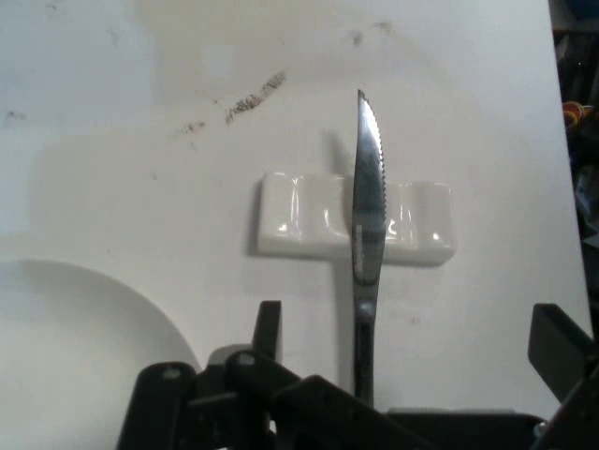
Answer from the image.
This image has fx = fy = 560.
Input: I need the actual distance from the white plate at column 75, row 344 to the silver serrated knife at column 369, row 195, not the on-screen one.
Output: 163 millimetres
